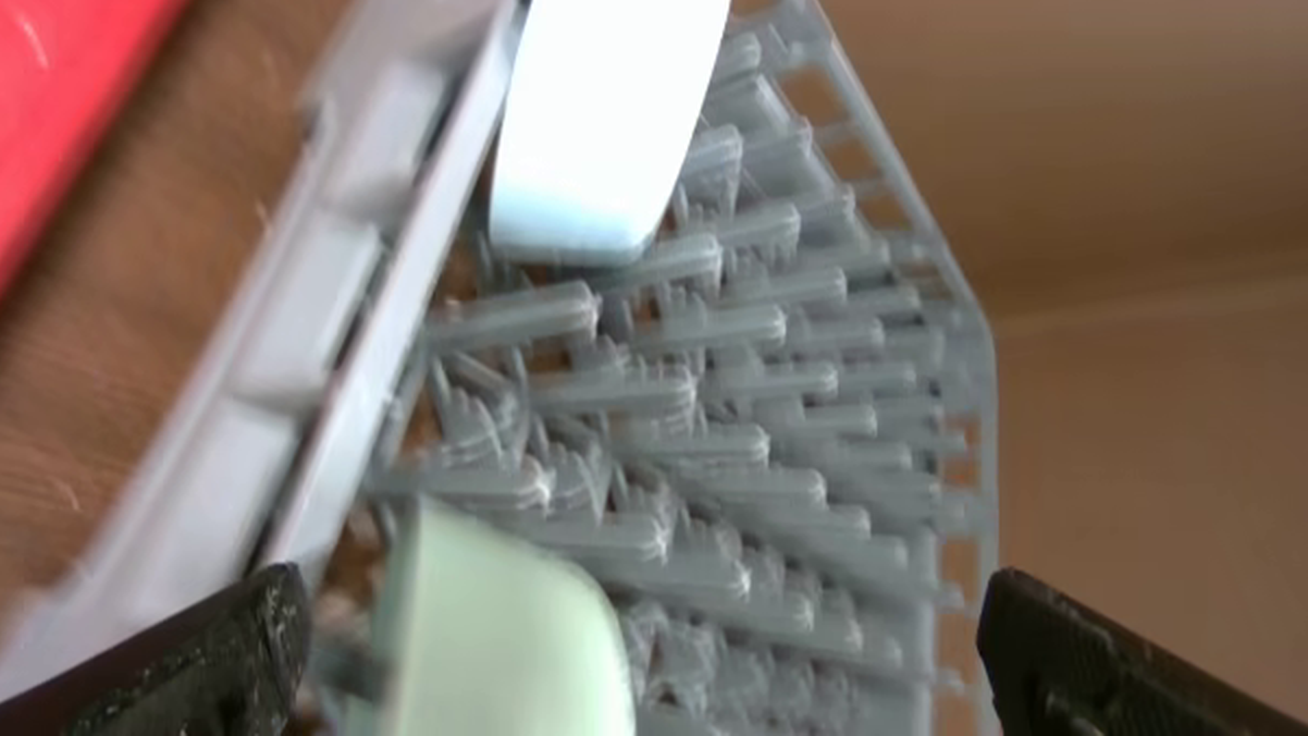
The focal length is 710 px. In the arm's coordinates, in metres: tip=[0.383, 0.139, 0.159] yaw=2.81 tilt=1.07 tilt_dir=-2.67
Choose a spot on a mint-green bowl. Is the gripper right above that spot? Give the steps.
Mint-green bowl: at (499, 628)
Where the gripper would land: (182, 559)
Offset right in the image ~ 0.016 m
Offset up in the image ~ -0.009 m
Image right, in the arm's axes = (cos(yaw), sin(yaw)) = (cos(2.81), sin(2.81)) = (-0.946, 0.326)
Image up, in the arm's axes = (-sin(yaw), cos(yaw)) = (-0.326, -0.946)
Move = offset right * image right + offset up * image up = 0.016 * (-0.946, 0.326) + (-0.009) * (-0.326, -0.946) = (-0.012, 0.014) m
New position = tip + move = (0.383, 0.139) + (-0.012, 0.014) = (0.371, 0.153) m
Length of the move = sqrt((-0.012)**2 + 0.014**2) = 0.018 m
Lined up (within 0.02 m)? 0.018 < 0.02, so yes
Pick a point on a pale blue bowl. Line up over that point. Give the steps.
Pale blue bowl: at (606, 94)
Where the gripper would land: (182, 559)
Offset right in the image ~ 0.038 m
Offset up in the image ~ 0.116 m
Image right, in the arm's axes = (cos(yaw), sin(yaw)) = (cos(2.81), sin(2.81)) = (-0.946, 0.326)
Image up, in the arm's axes = (-sin(yaw), cos(yaw)) = (-0.326, -0.946)
Move = offset right * image right + offset up * image up = 0.038 * (-0.946, 0.326) + 0.116 * (-0.326, -0.946) = (-0.074, -0.097) m
New position = tip + move = (0.383, 0.139) + (-0.074, -0.097) = (0.309, 0.042) m
Length of the move = sqrt((-0.074)**2 + (-0.097)**2) = 0.122 m
Already lined up (within 0.02 m)? 0.122 >= 0.02, so no
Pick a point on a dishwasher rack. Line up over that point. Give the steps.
Dishwasher rack: at (801, 388)
Where the gripper would land: (182, 559)
Offset right in the image ~ 0.303 m
Offset up in the image ~ 0.090 m
Image right, in the arm's axes = (cos(yaw), sin(yaw)) = (cos(2.81), sin(2.81)) = (-0.946, 0.326)
Image up, in the arm's axes = (-sin(yaw), cos(yaw)) = (-0.326, -0.946)
Move = offset right * image right + offset up * image up = 0.303 * (-0.946, 0.326) + 0.090 * (-0.326, -0.946) = (-0.316, 0.014) m
New position = tip + move = (0.383, 0.139) + (-0.316, 0.014) = (0.067, 0.153) m
Length of the move = sqrt((-0.316)**2 + 0.014**2) = 0.316 m
Already lined up (within 0.02 m)? 0.316 >= 0.02, so no
